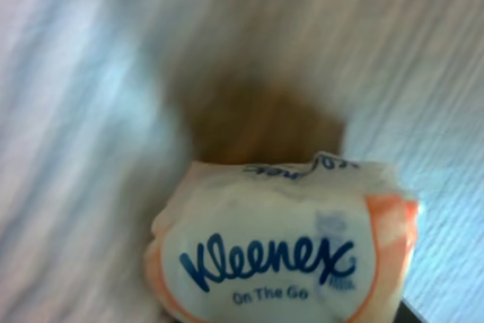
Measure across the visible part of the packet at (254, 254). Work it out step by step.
Physical size: about 5.0 cm
Edges: (146, 254), (411, 254)
Size in pixels = 411 - 146 = 265 px
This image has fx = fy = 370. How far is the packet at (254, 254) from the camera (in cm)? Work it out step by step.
Distance from the camera = focal length * physical size / size in pixels = 370 * 5.0 / 265 = 7.0 cm
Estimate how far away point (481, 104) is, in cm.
9.6
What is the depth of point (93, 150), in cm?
8.8
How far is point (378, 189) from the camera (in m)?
0.07
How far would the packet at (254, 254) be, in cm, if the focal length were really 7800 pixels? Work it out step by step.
Distance from the camera = focal length * physical size / size in pixels = 7800 * 5.0 / 265 = 147.2 cm
